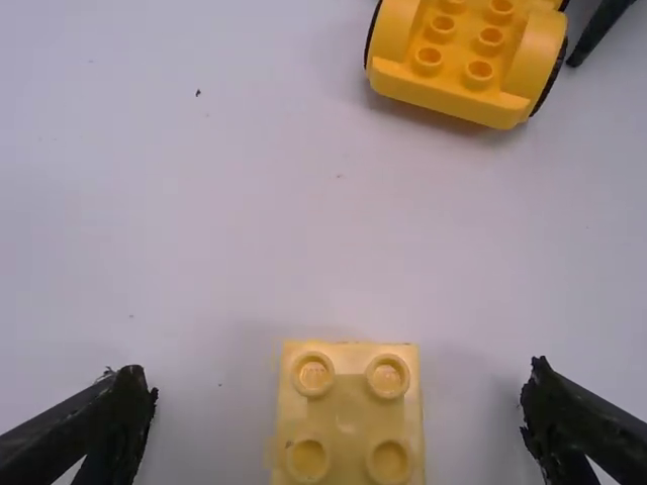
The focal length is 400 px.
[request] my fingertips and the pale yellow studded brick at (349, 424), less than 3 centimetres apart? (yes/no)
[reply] yes
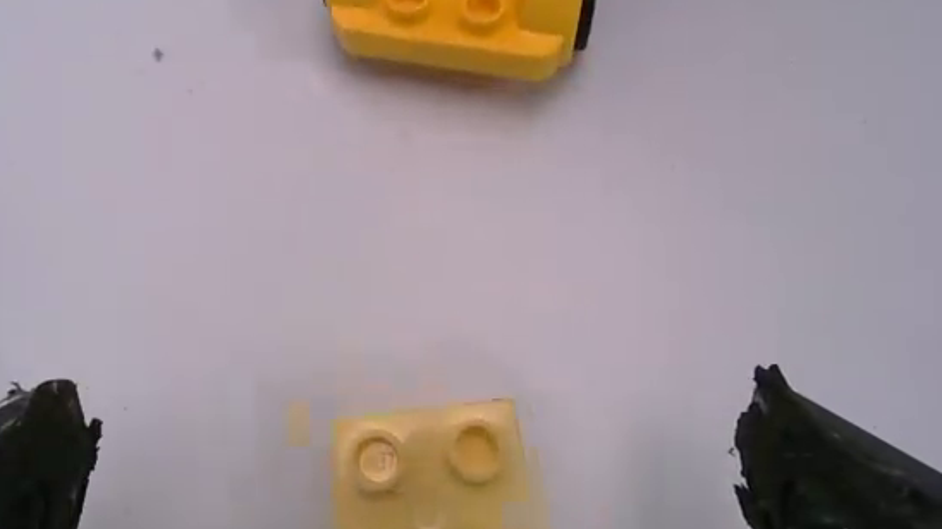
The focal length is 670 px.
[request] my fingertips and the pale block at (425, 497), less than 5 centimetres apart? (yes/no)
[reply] yes
